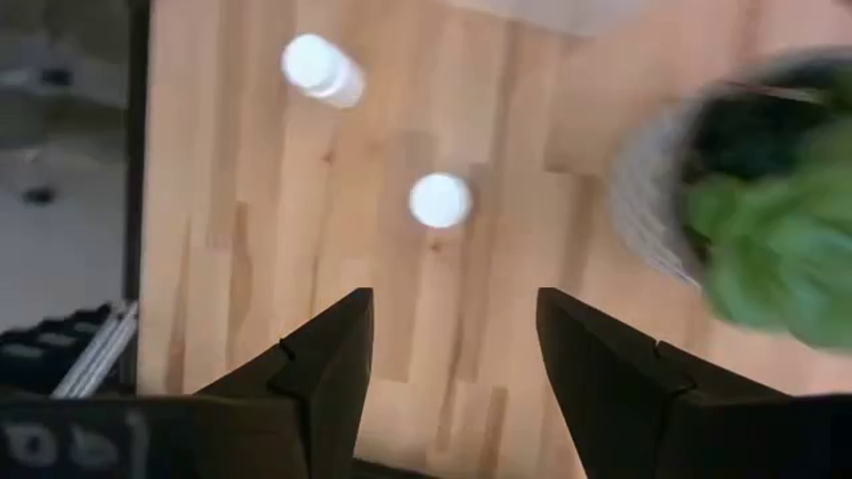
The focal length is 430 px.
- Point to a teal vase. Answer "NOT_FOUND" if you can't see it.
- NOT_FOUND
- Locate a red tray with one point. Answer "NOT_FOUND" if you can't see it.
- NOT_FOUND
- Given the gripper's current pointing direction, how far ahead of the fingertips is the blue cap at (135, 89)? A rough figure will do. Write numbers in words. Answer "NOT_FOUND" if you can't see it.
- NOT_FOUND
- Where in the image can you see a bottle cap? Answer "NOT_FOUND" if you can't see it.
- (437, 200)
